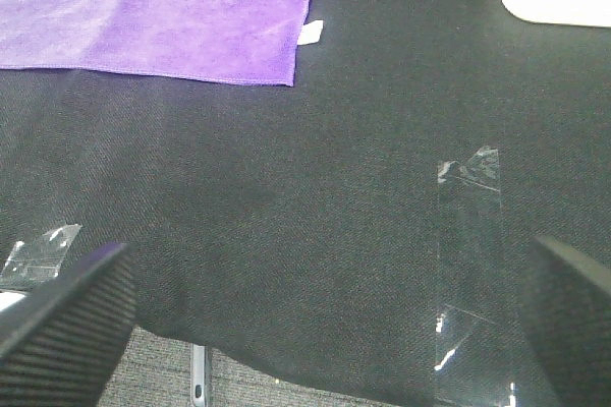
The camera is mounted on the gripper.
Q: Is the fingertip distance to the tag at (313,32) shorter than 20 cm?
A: No.
